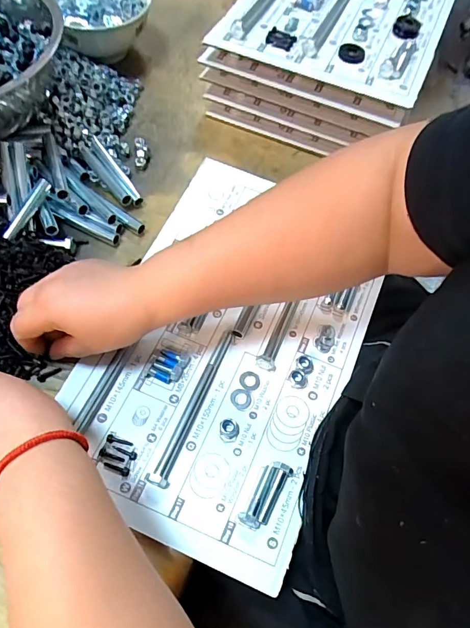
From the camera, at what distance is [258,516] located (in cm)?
30.5

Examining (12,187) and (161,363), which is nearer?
(161,363)

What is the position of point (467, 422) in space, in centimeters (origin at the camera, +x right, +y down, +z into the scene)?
(10.4, 5.0, 17.9)

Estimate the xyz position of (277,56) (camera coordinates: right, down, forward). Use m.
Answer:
(0.046, -0.276, 0.502)

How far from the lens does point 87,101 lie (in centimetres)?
51.8

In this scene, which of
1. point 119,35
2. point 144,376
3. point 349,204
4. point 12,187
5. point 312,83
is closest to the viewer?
point 349,204

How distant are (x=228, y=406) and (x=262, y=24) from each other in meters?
0.46

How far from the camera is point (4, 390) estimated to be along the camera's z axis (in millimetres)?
268

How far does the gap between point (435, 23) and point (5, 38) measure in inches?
19.60

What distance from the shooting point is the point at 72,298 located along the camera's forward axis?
31.1 cm

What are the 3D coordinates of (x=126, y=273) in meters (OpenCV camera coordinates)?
(-0.084, -0.028, 0.321)

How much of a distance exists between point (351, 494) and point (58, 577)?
161 mm

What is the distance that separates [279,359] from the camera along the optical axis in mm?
392

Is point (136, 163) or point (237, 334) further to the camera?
point (136, 163)

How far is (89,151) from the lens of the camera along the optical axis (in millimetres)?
501

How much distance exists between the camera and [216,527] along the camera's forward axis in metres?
0.31

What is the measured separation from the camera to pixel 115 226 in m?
0.45

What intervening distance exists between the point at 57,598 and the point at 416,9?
70.4 centimetres

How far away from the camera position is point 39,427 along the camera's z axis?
252 mm

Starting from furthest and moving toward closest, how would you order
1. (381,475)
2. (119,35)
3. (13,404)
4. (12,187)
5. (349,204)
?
(119,35) → (12,187) → (349,204) → (13,404) → (381,475)

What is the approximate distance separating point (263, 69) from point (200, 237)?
0.29m

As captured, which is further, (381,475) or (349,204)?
(349,204)

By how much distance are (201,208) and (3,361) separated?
26.3 centimetres
